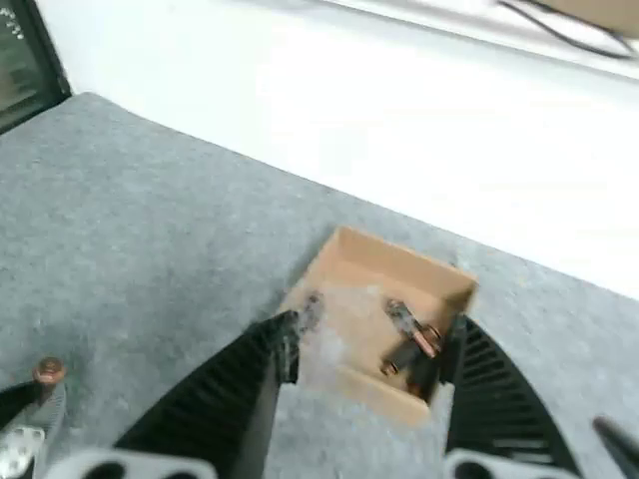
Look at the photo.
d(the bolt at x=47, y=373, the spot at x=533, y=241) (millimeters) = 489
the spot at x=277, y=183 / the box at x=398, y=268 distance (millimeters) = 209
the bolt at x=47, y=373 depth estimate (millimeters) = 325
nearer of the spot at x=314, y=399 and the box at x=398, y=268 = spot at x=314, y=399
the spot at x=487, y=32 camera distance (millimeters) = 380
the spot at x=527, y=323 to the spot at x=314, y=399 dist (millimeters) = 236
